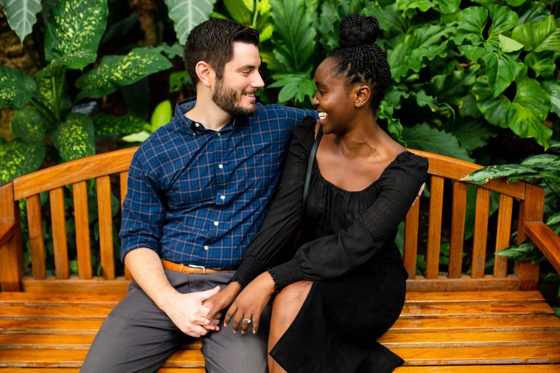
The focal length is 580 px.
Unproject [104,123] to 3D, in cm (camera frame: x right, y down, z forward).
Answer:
(-85, -31, 282)

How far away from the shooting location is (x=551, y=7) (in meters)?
3.26

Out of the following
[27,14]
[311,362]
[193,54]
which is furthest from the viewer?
[27,14]

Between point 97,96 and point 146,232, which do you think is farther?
point 97,96

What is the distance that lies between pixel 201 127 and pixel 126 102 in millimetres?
1334

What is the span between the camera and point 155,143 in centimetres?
203

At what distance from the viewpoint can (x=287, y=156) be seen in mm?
2033

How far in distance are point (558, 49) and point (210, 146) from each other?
163cm

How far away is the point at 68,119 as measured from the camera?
263 centimetres

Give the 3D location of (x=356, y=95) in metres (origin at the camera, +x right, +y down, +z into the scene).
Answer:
(0.23, -0.28, 1.80)

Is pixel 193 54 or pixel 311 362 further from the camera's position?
pixel 193 54

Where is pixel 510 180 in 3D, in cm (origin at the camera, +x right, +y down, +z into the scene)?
(87, -2, 221)

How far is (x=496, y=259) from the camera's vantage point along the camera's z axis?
2355 mm

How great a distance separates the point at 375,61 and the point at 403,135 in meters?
0.82

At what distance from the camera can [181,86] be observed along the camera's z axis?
10.1 ft

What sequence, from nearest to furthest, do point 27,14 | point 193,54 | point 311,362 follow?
point 311,362 → point 193,54 → point 27,14

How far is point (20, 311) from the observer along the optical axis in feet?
7.28

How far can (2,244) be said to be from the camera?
2166mm

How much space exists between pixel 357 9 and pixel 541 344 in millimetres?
1520

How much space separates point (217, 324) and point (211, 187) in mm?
465

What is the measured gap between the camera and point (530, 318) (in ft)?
7.06

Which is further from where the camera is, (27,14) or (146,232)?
(27,14)

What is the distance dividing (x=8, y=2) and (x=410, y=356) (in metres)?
2.12
